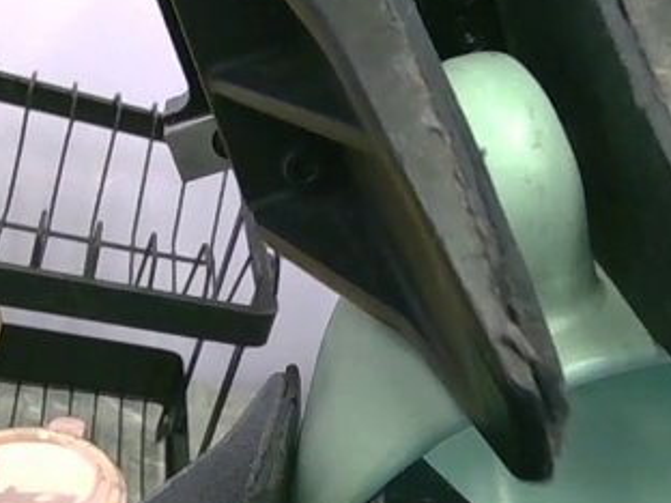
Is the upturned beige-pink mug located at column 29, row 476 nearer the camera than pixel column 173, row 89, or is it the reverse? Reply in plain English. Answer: Looks like the upturned beige-pink mug located at column 29, row 476.
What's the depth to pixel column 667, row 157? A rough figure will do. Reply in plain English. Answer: The camera is 7cm from pixel column 667, row 157.
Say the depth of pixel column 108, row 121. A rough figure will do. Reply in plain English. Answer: It's about 51cm away.
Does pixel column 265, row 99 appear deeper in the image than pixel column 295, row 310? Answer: No.
